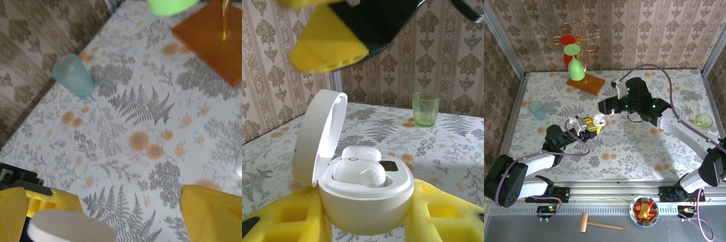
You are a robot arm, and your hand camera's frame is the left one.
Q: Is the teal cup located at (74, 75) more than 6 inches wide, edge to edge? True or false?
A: False
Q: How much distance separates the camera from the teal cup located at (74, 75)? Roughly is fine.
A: 18 inches
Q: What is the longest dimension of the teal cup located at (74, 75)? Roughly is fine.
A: 4 inches
